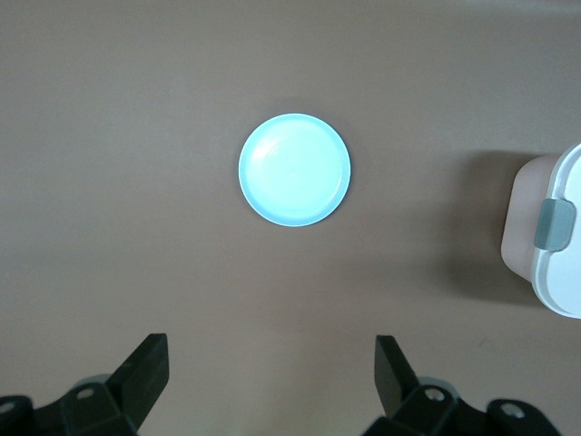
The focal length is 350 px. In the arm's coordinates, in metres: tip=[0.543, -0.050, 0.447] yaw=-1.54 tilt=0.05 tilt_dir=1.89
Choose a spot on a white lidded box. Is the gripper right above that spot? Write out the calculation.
White lidded box: at (559, 237)
Going straight down, the gripper lands at: (300, 231)
Gap right in the image ≈ 0.330 m
Gap up in the image ≈ 0.007 m
Image right, in the arm's axes = (cos(yaw), sin(yaw)) = (cos(-1.54), sin(-1.54)) = (0.031, -1.000)
Image up, in the arm's axes = (-sin(yaw), cos(yaw)) = (1.000, 0.031)
Move = gap right × image right + gap up × image up = 0.330 × (0.031, -1.000) + 0.007 × (1.000, 0.031) = (0.017, -0.330) m
New position = tip + move = (0.543, -0.050) + (0.017, -0.330) = (0.560, -0.380) m
Length of the move = √(0.017² + (-0.330)²) = 0.330 m
Lined up (within 0.02 m)? 0.330 ≥ 0.02, so no
